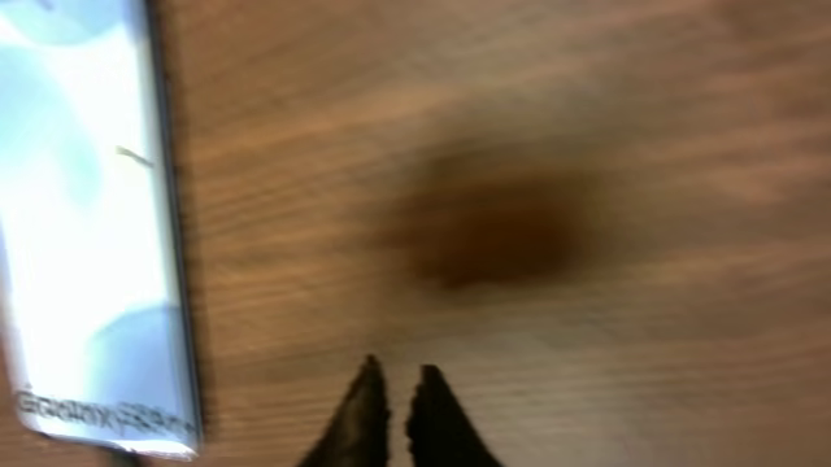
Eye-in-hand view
left/right distance from the fingertips to the phone
Answer: Looks like 108 mm left.
How far must you still advance to be level with the phone?
Answer: About 44 mm, forward only.
